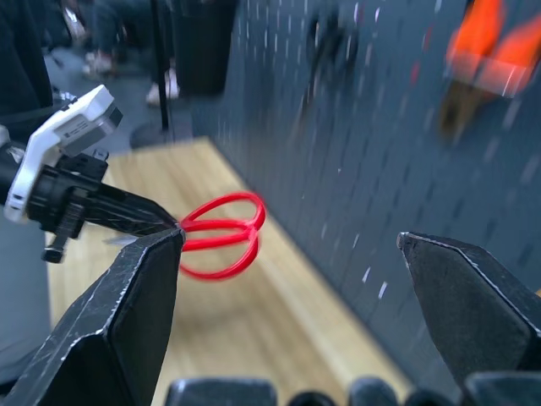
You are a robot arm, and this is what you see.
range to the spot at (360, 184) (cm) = 32
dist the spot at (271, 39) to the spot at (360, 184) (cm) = 21
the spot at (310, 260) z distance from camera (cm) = 42
